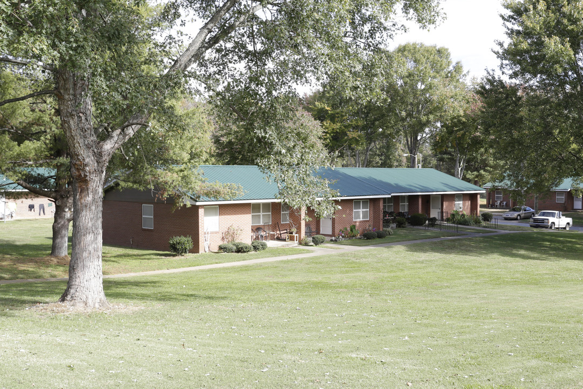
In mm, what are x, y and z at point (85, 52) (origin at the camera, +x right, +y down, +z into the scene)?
(-4233, -2905, 10320)

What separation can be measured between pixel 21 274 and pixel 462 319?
16674 millimetres

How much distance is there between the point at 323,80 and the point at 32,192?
51.8ft

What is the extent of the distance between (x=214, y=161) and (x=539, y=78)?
25864 mm

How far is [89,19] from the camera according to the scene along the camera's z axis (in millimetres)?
11391

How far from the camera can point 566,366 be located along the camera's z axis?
289 inches

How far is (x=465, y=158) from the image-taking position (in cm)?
6203

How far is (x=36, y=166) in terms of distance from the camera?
20688mm

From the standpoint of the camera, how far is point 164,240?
2917 cm

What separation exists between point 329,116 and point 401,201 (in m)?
18.5

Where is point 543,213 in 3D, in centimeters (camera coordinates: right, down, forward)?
(2268, 173, 4534)

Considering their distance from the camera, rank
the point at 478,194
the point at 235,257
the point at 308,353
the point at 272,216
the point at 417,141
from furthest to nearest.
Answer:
the point at 417,141 > the point at 478,194 > the point at 272,216 > the point at 235,257 > the point at 308,353

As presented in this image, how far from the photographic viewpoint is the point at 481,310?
1244 centimetres

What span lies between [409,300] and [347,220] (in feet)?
66.8

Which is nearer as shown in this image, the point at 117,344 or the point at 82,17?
the point at 117,344

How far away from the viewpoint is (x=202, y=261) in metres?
24.6

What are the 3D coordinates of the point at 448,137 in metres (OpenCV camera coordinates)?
(17.90, -6.48, 57.25)

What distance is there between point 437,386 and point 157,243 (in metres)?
25.0

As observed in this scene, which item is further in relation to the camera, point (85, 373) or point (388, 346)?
point (388, 346)

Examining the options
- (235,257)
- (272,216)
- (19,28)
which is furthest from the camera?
(272,216)

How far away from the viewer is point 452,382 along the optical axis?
264 inches

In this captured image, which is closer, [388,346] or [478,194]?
[388,346]

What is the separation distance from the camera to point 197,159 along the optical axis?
24.3m
